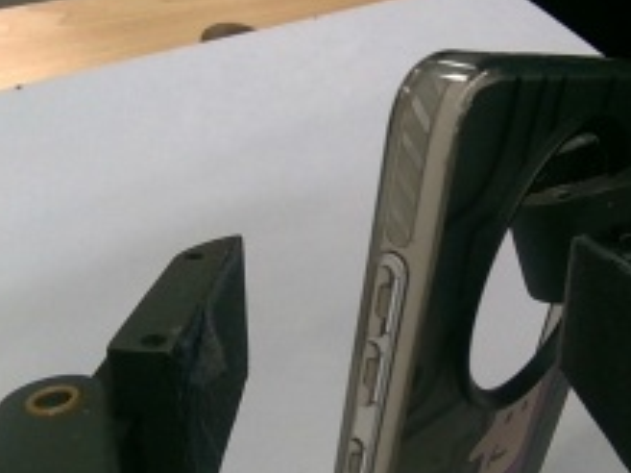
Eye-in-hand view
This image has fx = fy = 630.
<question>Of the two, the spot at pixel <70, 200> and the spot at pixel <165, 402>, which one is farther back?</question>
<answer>The spot at pixel <70, 200>.</answer>
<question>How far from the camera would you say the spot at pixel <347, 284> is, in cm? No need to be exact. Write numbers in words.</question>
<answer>Twenty-nine centimetres.</answer>
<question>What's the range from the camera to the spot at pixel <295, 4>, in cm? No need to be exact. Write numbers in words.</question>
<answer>Forty-nine centimetres.</answer>
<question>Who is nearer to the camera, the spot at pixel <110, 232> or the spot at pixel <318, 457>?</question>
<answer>The spot at pixel <318, 457>.</answer>
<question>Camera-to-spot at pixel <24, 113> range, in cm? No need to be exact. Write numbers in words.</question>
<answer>Thirty-three centimetres.</answer>
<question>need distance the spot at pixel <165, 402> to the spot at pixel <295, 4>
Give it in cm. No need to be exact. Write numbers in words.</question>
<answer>Forty-five centimetres.</answer>
